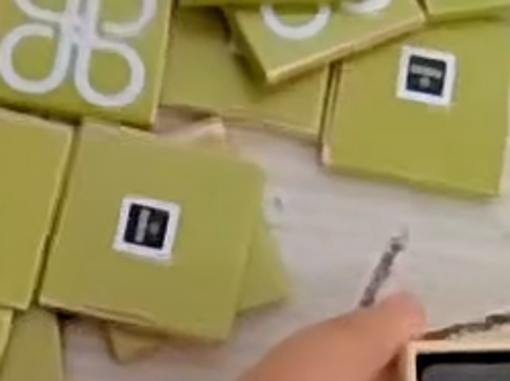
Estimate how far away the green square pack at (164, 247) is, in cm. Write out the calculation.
Endpoints: (58, 208), (251, 253)
Physical size ≈ 3.7 cm
Size in pixels = √((251 − 58)² + (253 − 208)²) = 198 px
Focal length ≈ 1390 px
Depth = focal length × physical size ÷ size in pixels = 1390 × 3.7 ÷ 198 = 26.0 cm
